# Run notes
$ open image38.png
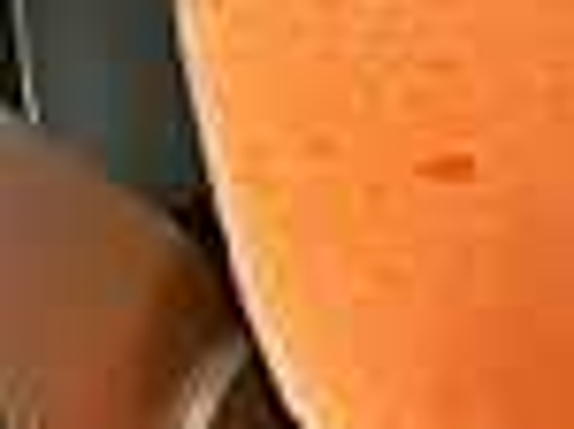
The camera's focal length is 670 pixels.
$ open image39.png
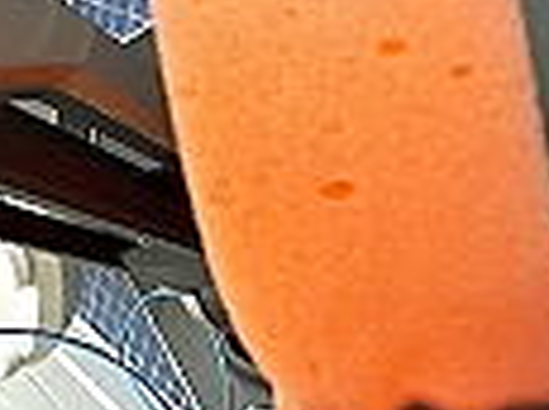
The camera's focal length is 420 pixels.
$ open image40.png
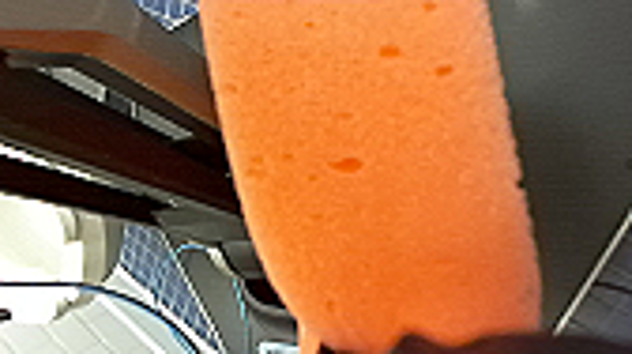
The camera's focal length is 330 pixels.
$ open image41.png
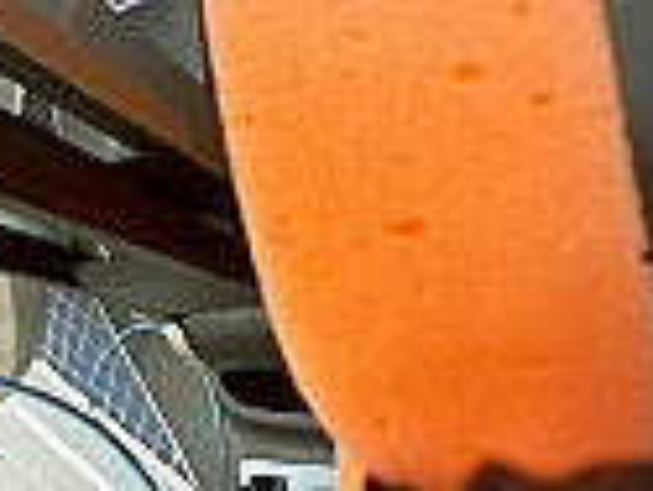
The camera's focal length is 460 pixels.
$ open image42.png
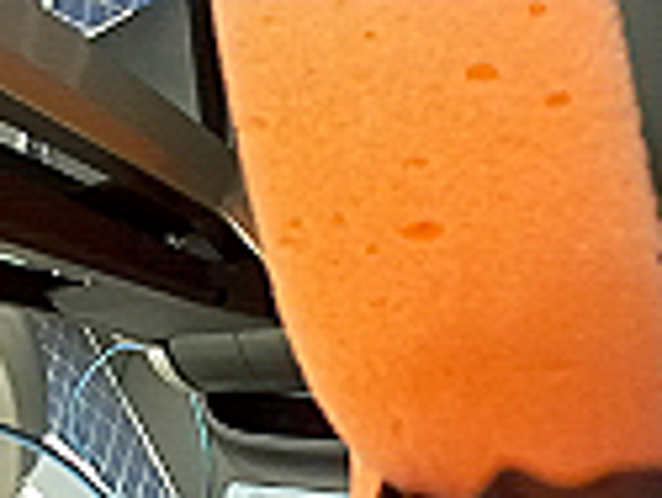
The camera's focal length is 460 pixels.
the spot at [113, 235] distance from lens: 17.4 cm
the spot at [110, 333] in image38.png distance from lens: 15.9 cm
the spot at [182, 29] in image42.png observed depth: 44.8 cm
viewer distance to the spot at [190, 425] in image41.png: 45.7 cm
